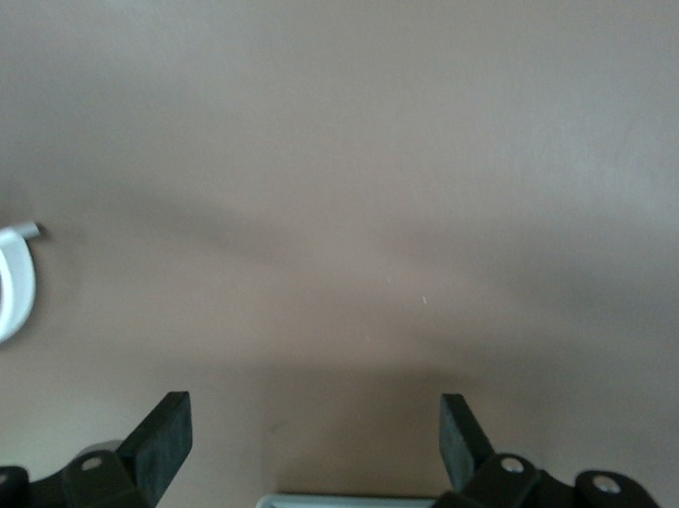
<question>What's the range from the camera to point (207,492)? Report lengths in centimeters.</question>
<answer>42.1 centimeters</answer>
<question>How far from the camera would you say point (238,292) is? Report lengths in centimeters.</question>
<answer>35.8 centimeters</answer>
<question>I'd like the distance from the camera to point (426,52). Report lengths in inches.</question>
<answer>11.9 inches</answer>
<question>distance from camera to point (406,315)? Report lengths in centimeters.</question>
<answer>35.9 centimeters</answer>
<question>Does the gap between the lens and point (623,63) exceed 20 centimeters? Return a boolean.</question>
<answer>true</answer>
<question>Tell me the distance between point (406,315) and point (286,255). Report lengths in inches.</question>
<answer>4.5 inches</answer>
